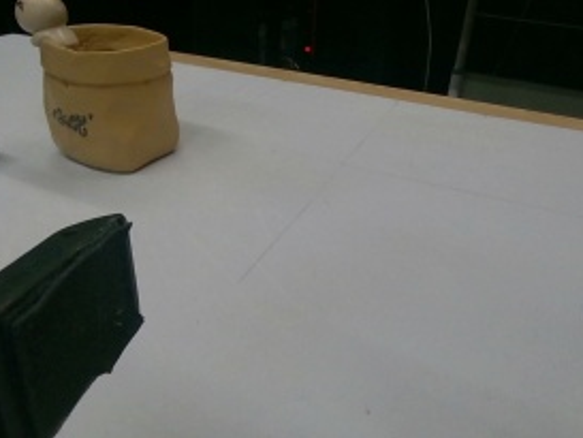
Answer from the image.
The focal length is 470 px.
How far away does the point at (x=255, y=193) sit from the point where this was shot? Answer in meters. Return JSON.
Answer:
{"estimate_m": 0.288}
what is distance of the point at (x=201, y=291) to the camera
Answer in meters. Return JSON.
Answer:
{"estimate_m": 0.216}
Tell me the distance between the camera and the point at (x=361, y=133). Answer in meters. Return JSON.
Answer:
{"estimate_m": 0.369}
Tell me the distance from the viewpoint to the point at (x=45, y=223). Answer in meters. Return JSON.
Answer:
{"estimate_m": 0.259}
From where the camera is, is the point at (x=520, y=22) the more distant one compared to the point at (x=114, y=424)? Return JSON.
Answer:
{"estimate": true}
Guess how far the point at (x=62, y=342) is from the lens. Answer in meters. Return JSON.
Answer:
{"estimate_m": 0.069}
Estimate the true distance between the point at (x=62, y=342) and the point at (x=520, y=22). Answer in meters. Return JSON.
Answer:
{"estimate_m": 1.717}
